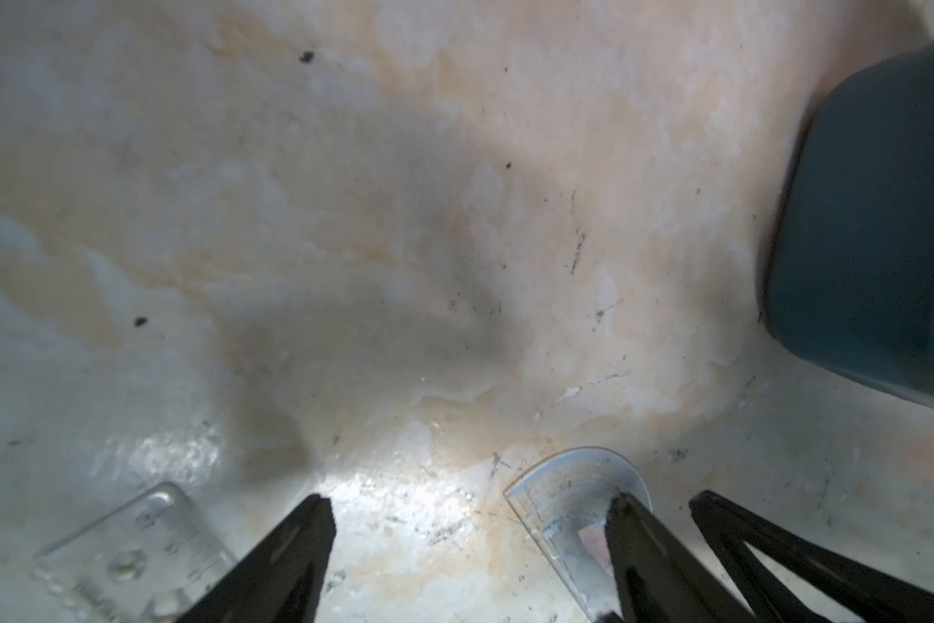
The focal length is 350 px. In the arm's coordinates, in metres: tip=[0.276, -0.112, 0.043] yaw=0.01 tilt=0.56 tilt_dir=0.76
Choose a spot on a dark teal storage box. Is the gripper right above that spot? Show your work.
Dark teal storage box: at (878, 277)
Going straight down, the gripper lands at: (437, 453)
Error right in the picture ≈ 0.172 m
Error up in the picture ≈ 0.058 m
Picture right, in the arm's axes = (cos(yaw), sin(yaw)) = (cos(0.01), sin(0.01)) = (1.000, 0.010)
Picture up, in the arm's axes = (-sin(yaw), cos(yaw)) = (-0.010, 1.000)
Move = error right · picture right + error up · picture up = 0.172 · (1.000, 0.010) + 0.058 · (-0.010, 1.000) = (0.171, 0.060) m
Target = tip + move = (0.276, -0.112) + (0.171, 0.060) = (0.447, -0.052) m
Distance to move = √(0.171² + 0.060²) = 0.181 m
Lined up (within 0.02 m)? 0.181 ≥ 0.02, so no
